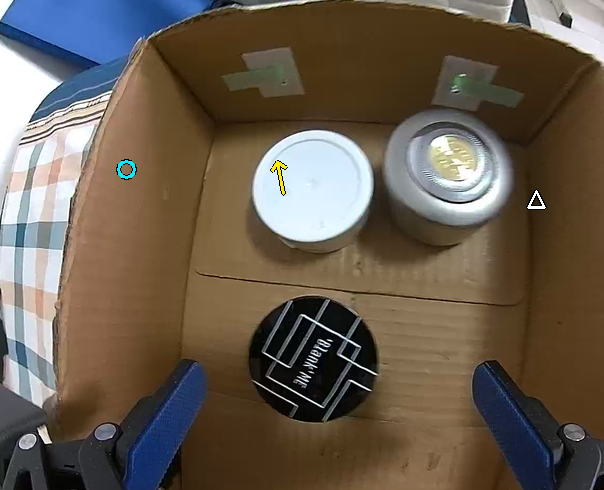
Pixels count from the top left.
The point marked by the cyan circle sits 17.4 cm from the camera.
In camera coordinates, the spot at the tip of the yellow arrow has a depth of 20.6 cm.
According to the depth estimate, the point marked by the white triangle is 19.7 cm from the camera.
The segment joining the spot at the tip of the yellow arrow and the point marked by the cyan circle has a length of 9.8 cm.
